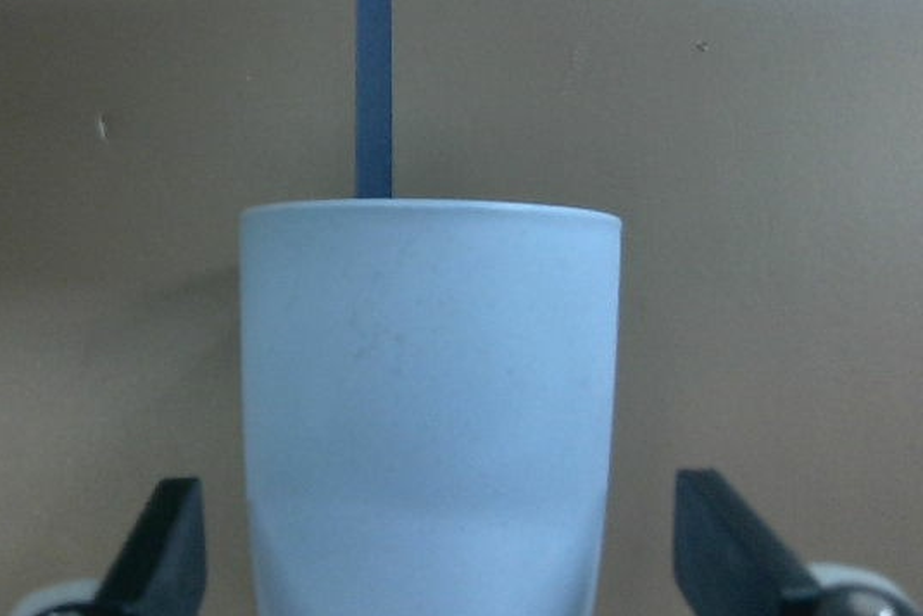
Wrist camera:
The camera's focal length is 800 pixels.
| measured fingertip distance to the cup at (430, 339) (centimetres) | 4.9 |
